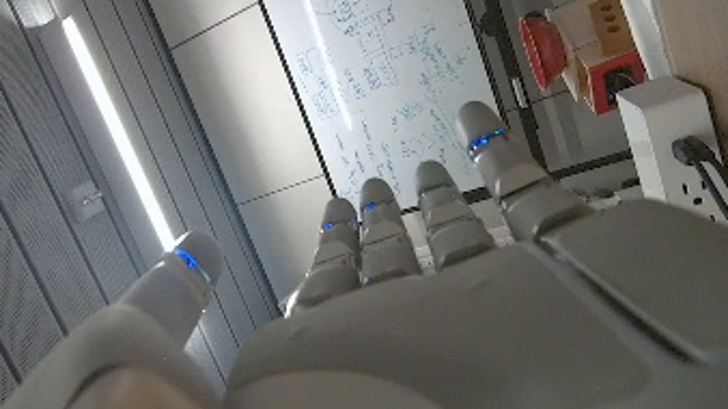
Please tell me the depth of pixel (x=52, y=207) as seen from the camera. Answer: 1.506 m
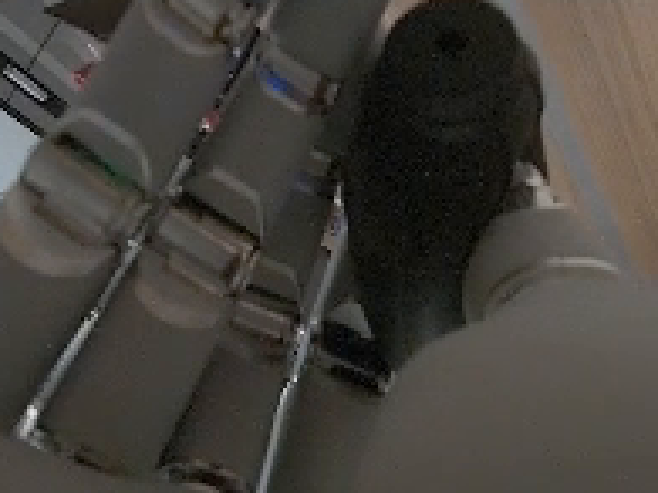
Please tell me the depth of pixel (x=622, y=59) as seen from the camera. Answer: 0.349 m
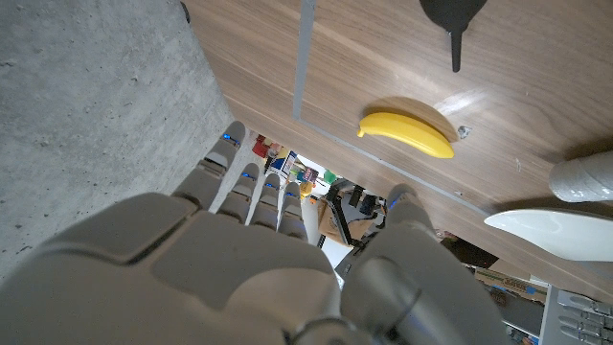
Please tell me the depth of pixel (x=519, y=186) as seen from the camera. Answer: 0.370 m
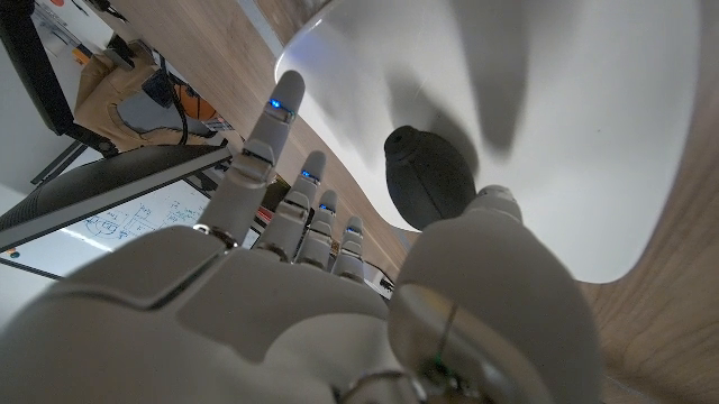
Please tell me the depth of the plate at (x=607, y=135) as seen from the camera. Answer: 0.095 m
